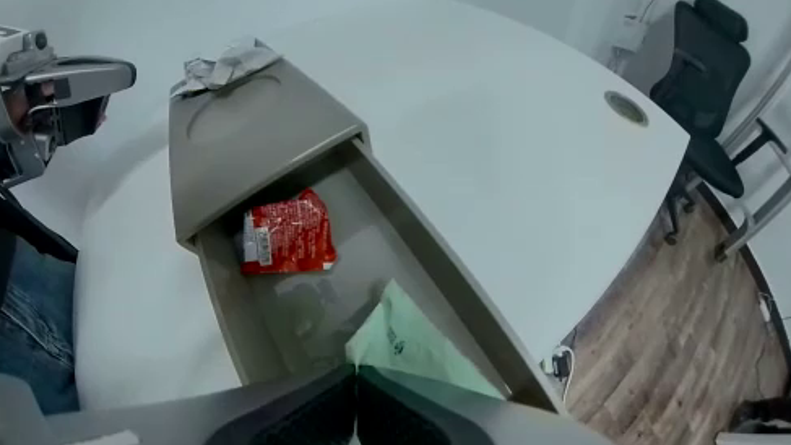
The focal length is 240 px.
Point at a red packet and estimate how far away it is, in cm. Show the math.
Pixel: (285, 236)
Endpoints: (242, 234), (328, 228)
Size in pixels = √((328 − 242)² + (234 − 228)²) = 86 px
Actual size ≈ 5.7 cm
Depth = focal length × actual size ÷ size in pixels = 240 × 5.7 ÷ 86 = 15.9 cm
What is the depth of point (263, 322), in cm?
14.7
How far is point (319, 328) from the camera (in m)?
0.144
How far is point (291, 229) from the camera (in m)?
0.153
